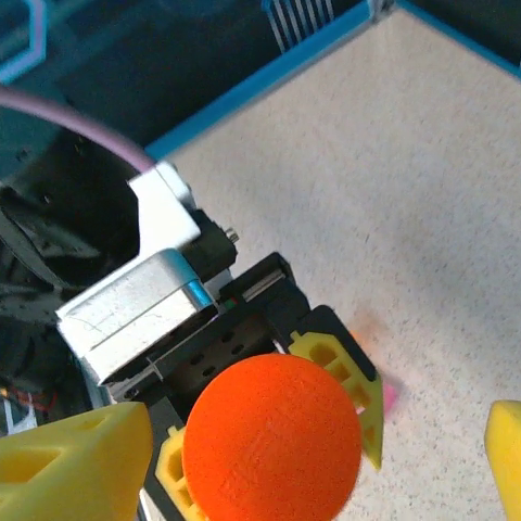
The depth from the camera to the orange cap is 4.4 inches.
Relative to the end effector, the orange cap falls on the left.
